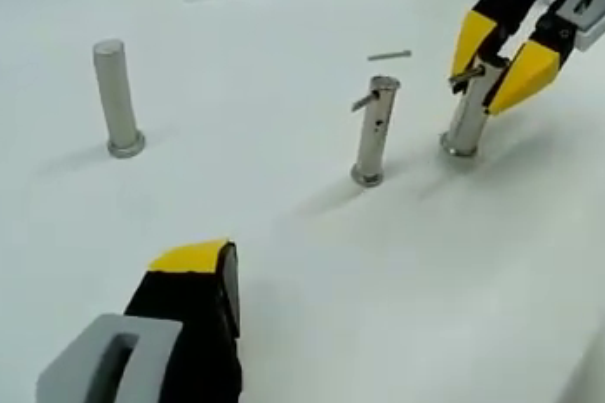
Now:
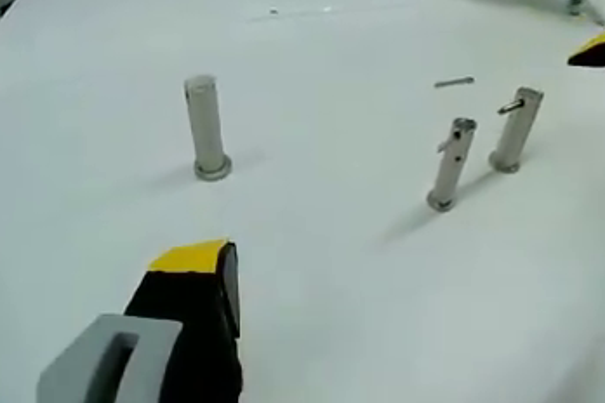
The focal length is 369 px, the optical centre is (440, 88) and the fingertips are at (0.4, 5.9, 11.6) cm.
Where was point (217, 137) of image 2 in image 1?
[128, 110]
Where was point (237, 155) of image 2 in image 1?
[151, 132]
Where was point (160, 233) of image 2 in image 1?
[70, 214]
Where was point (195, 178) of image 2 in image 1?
[107, 155]
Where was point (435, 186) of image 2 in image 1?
[358, 158]
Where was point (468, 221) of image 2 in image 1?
[397, 197]
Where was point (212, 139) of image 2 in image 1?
[123, 113]
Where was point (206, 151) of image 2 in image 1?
[117, 127]
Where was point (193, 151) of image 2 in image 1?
[106, 129]
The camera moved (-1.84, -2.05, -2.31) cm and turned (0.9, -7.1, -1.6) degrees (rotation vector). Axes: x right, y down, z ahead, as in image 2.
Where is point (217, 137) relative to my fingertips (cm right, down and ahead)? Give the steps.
Match in image 1: (128, 110)
Lens distortion: too large to triangulate
Depth by eye: about 19.2 cm
Right of the camera: about -13.4 cm
Down from the camera: about 3.0 cm
From the fingertips = (right, down, depth) - fingertips = (-13.4, 3.0, 19.2) - (0.4, 5.9, 11.6) = (-13.8, -2.9, 7.6) cm
If I closed now, would that point be between the fingertips? no
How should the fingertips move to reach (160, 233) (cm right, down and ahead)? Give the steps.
Match in image 1: (70, 214)
Lens distortion: large, but it has little effect on this depth
Corrected for the turn = (70, 214) rotated by (-0.9, 7.1, 1.6) degrees = (148, 198)
Disparity in y = 198 - 233 = -35 px
Pixels from centre = 198 - 88 = 110 px
Depth = (focal length * move down - pixels from centre * move ahead) / disparity = (369 * (-2.05) - 110 * (-2.31)) / (-35) = (-756.45 - (-254.1)) / (-35) = -502.35 / (-35) = 14.4 cm
Right of the camera: about -15.0 cm
Down from the camera: about 7.9 cm
From the fingertips = (right, down, depth) - fingertips = (-15.0, 7.9, 14.4) - (0.4, 5.9, 11.6) = (-15.4, 2.0, 2.8) cm
If I closed now, would that point be between the fingertips? no
